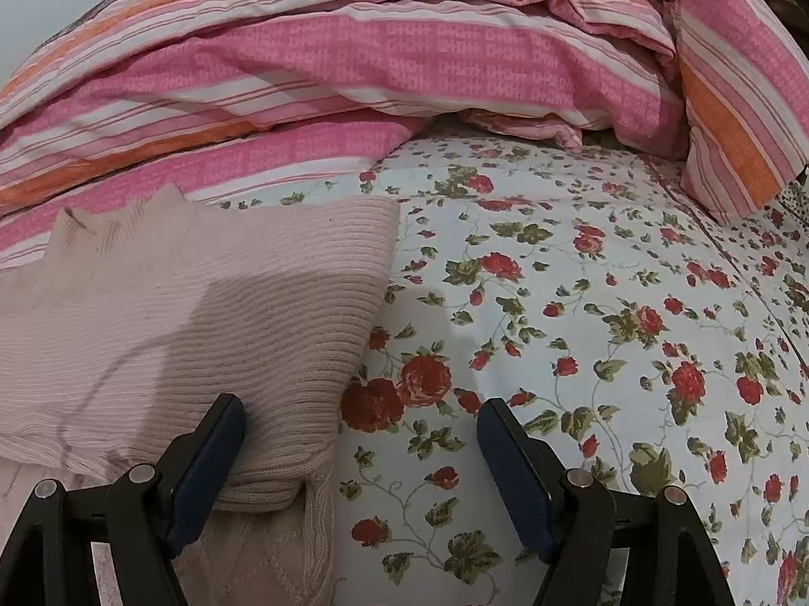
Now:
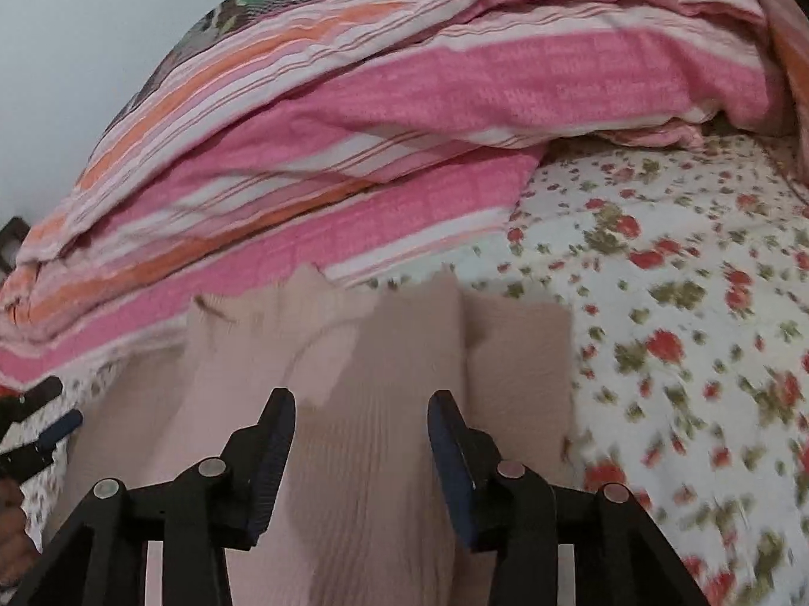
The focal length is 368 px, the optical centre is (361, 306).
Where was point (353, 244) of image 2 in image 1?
[218, 174]
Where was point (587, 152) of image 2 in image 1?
[461, 135]
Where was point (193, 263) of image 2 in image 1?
[73, 188]
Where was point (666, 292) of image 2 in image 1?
[509, 229]
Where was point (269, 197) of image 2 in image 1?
[156, 126]
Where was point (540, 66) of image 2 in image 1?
[428, 43]
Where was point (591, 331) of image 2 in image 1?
[424, 249]
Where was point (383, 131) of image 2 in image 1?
[272, 77]
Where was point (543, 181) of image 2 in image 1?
[410, 149]
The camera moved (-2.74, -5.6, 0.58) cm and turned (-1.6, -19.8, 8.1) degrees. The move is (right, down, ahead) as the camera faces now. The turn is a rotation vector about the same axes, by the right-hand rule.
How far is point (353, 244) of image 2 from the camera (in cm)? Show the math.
Same point in image 1: (218, 174)
Lens distortion: too large to triangulate
Estimated depth ≈ 28.7 cm
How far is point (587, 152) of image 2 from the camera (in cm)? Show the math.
Same point in image 1: (461, 135)
Lens distortion: too large to triangulate
Estimated depth ≈ 25.5 cm
